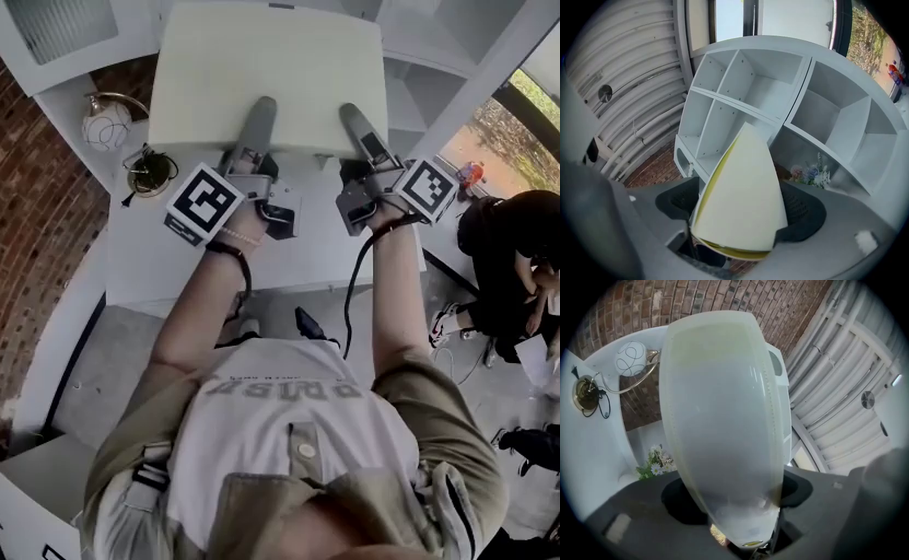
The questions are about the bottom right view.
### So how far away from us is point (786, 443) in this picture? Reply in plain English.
Point (786, 443) has a depth from the camera of 628 millimetres.

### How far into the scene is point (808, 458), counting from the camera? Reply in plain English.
Looking through the camera, point (808, 458) is about 1006 millimetres away.

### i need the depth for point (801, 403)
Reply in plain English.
The camera sees point (801, 403) at a depth of 1198 millimetres.

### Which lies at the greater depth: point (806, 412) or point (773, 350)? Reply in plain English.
Of point (806, 412) and point (773, 350), the more distant from the viewpoint is point (806, 412).

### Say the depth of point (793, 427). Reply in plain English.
The estimated depth of point (793, 427) from the camera is 1327 millimetres.

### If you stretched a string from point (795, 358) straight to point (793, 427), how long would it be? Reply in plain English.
The distance separating point (795, 358) and point (793, 427) is roughly 1117 millimetres.

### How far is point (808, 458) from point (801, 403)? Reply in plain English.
Straight-line distance, point (808, 458) to point (801, 403): 928 millimetres.

